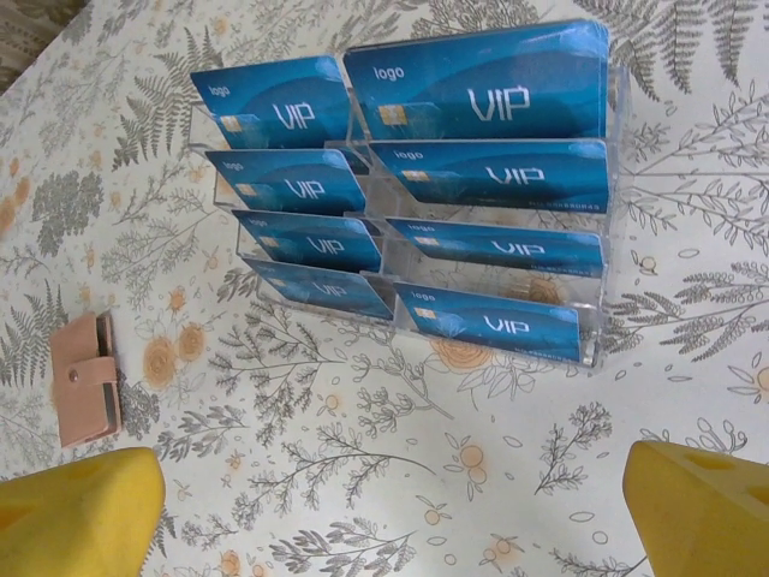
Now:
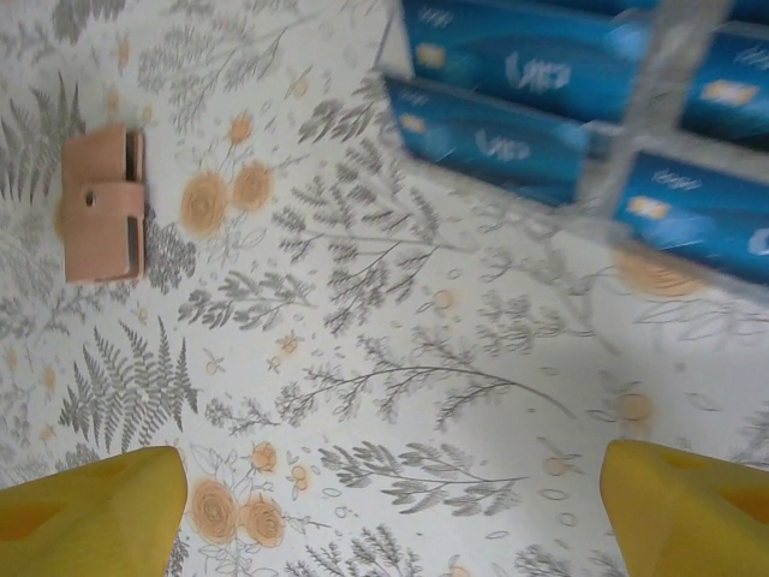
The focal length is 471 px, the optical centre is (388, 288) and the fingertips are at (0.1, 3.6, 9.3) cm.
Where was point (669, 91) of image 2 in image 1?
[402, 243]
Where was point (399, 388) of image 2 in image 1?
[316, 479]
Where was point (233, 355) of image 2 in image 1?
[196, 480]
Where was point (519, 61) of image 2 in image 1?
[313, 239]
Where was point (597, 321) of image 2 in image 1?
[434, 396]
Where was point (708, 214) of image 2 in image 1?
[453, 312]
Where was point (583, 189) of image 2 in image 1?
[389, 307]
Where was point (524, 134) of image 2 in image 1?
[334, 281]
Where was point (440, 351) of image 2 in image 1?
[338, 442]
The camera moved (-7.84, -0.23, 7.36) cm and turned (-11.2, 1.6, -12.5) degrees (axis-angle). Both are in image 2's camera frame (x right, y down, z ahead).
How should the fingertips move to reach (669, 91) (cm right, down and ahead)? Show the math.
Match in image 1: (402, 243)
Lens distortion: small
Without the rotation = (402, 243) rotated by (11.2, -1.6, 12.5) degrees = (409, 151)
Disparity in x = 409 - 669 = -260 px
Pixels from centre = 409 - 388 = 21 px
Depth = (focal length * move right - pixels from centre * move ahead) / disparity = (471 * (-7.84) - 21 * 7.36) / (-260) = (-3692.64 - 154.56) / (-260) = -3847.2 / (-260) = 14.8 cm
Right of the camera ~ 9.0 cm
Down from the camera ~ -6.3 cm
From the fingertips = (right, down, depth) - fingertips = (9.0, -6.3, 14.8) - (0.1, 3.6, 9.3) = (8.9, -9.9, 5.5) cm
Would the fingertips close on that exact spot? no
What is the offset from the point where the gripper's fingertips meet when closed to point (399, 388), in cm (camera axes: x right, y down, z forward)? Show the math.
Match in image 1: (316, 479)
Lens distortion: small
Without the rotation = (316, 479) rotated by (11.2, -1.6, 12.5) degrees = (279, 360)
Disparity in x = 279 - 399 = -120 px
Pixels from centre = 279 - 388 = -109 px
Depth = (focal length * move right - pixels from centre * move ahead) / disparity = (471 * (-7.84) - (-109) * 7.36) / (-120) = (-3692.64 - (-802.24)) / (-120) = -2890.4 / (-120) = 24.1 cm
Right of the camera = (x - centre x) * depth / focal length = (399 - 388) * 24.1 / 471 = 0.6 cm
Down from the camera = (y - centre y) * depth / focal length = (388 - 288) * 24.1 / 471 = 5.1 cm
From the fingertips = (right, down, depth) - fingertips = (0.6, 5.1, 24.1) - (0.1, 3.6, 9.3) = (0.5, 1.5, 14.8) cm
Would the fingertips close on that exact spot? no
